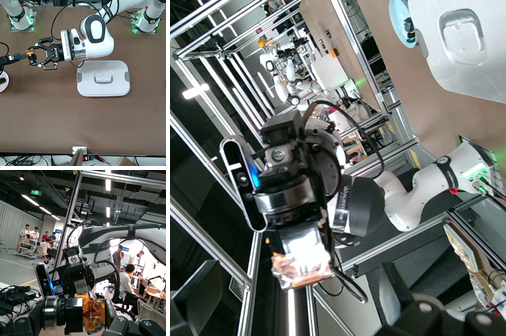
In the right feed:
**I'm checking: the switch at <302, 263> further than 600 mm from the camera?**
no

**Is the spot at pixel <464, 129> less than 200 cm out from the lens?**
yes

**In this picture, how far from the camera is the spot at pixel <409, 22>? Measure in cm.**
roughly 96.9 cm

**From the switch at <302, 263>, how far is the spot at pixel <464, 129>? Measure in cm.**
roughly 95.8 cm

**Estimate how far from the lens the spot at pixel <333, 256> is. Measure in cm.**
roughly 27.4 cm

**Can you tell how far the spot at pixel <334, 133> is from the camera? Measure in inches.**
roughly 14.6 in

